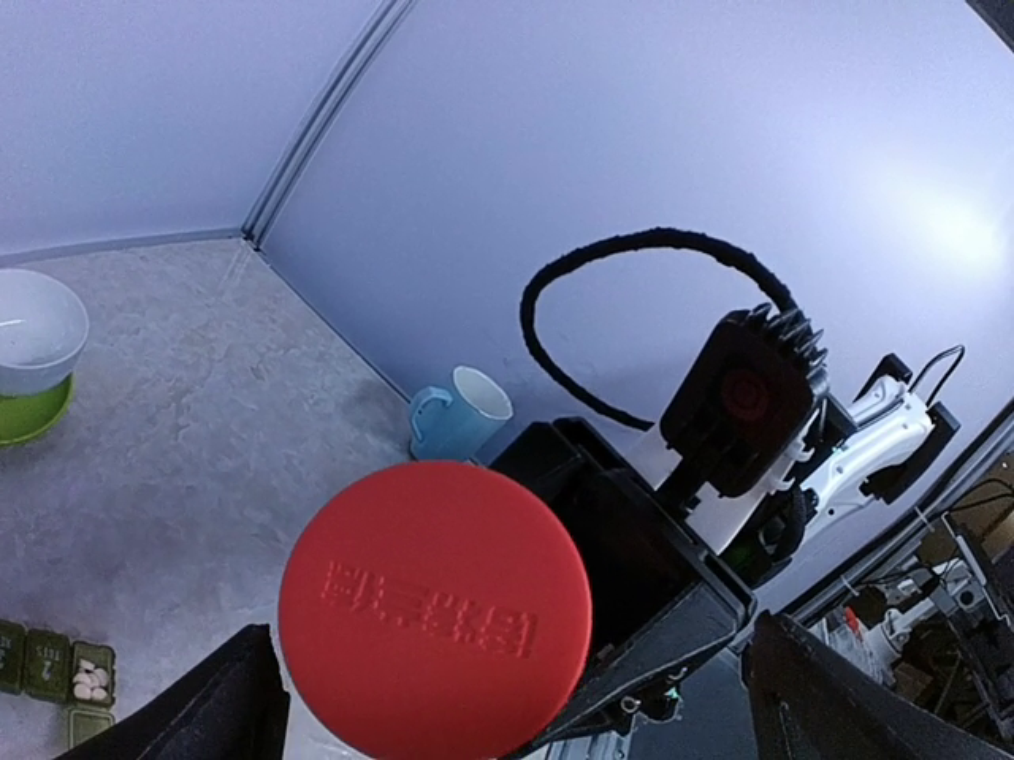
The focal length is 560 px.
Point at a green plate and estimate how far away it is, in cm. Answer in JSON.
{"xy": [26, 415], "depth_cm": 32.3}
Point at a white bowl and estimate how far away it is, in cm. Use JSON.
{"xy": [43, 320], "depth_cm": 35.0}
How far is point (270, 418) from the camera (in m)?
0.534
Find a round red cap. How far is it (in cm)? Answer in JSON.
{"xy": [434, 608], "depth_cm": 7.8}
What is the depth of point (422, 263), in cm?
75.9
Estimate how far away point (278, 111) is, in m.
0.667
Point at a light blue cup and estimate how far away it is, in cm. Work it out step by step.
Position in the image: (455, 418)
Endpoints: (413, 455), (490, 378)
Apparent size = √((490 − 413)² + (455 − 378)²) = 109 px
Actual size ≈ 12.6 cm
Depth = focal length × actual size ÷ apparent size = 560 × 12.6 ÷ 109 = 64.7 cm
